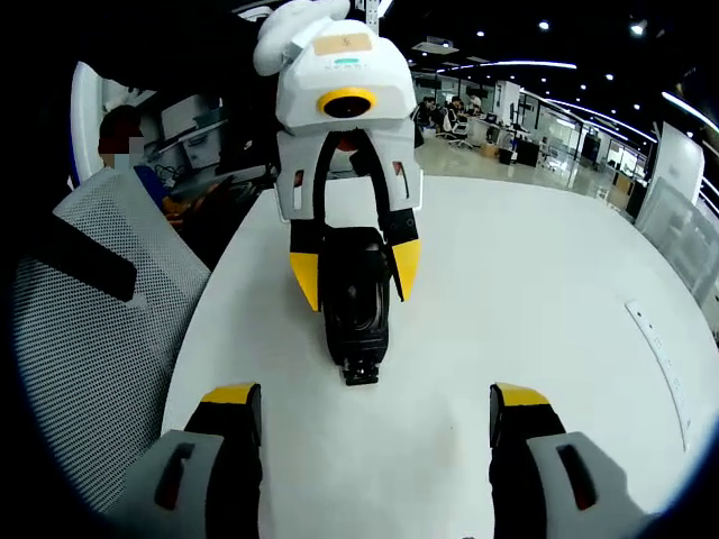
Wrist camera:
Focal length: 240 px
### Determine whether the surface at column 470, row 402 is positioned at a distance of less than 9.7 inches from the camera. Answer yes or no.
Yes.

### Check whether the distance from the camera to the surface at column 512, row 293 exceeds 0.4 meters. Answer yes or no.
No.

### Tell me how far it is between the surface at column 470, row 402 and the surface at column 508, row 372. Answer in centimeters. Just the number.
4.6

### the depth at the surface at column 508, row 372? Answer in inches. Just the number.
6.4

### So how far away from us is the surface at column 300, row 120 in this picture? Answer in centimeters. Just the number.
10.0

